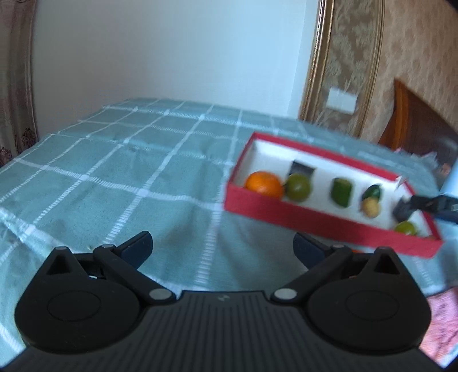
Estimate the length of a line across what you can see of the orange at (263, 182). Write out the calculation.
Physical size ~ 4.0 cm
Edges: (247, 177), (283, 189)
Size in the image = sqrt((283 - 247)**2 + (189 - 177)**2) = 38 px
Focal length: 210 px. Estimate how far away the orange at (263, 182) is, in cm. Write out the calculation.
Depth = focal length * physical size / size in the image = 210 * 4.0 / 38 = 22.1 cm
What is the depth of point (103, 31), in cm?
59.0
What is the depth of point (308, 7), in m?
0.62
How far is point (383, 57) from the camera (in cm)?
74.3
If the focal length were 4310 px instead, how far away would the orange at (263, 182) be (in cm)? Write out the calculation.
Depth = focal length * physical size / size in the image = 4310 * 4.0 / 38 = 453.7 cm
